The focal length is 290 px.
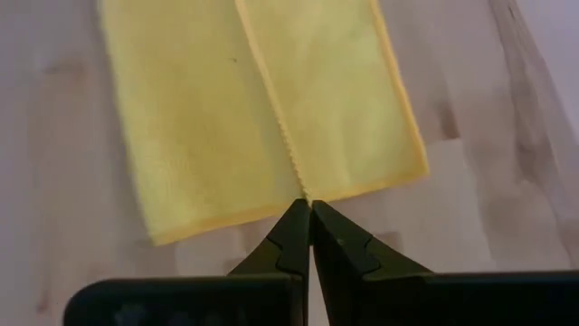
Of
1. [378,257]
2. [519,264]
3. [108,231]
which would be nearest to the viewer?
[378,257]

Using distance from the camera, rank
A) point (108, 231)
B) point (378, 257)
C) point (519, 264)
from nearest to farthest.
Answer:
1. point (378, 257)
2. point (519, 264)
3. point (108, 231)

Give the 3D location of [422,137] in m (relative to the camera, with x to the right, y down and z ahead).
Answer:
(0.077, -0.015, 0.166)

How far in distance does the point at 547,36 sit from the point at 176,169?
0.745ft

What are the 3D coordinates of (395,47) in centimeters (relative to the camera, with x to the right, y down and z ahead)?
(6.4, -6.8, 17.3)

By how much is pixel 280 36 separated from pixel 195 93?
0.207ft

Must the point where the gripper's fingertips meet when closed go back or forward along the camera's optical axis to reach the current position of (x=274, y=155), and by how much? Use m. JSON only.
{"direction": "forward", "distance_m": 0.064}

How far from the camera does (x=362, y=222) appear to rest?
0.166 m

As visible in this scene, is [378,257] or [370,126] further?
[370,126]

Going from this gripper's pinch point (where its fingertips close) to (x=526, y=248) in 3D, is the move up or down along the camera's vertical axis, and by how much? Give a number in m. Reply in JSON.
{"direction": "down", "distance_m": 0.027}

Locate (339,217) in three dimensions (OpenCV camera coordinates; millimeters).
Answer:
(16, 16, 88)

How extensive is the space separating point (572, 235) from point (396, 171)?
0.095m

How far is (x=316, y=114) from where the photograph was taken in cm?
17.2

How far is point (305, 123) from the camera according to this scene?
17.2 cm

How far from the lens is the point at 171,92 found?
18.5cm

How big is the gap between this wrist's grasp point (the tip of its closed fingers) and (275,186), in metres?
0.065

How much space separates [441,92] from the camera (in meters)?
0.167

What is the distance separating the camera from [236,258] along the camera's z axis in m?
0.172

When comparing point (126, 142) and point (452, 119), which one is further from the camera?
point (126, 142)

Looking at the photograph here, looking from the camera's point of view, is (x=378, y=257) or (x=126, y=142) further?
(x=126, y=142)

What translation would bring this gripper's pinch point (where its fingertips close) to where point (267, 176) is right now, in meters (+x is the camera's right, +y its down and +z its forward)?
(-0.022, -0.011, 0.064)

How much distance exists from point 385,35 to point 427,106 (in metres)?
0.048

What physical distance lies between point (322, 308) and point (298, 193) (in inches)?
2.54

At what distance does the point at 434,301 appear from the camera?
37mm

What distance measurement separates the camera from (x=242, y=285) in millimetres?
34

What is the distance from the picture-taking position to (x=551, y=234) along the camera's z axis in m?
0.154
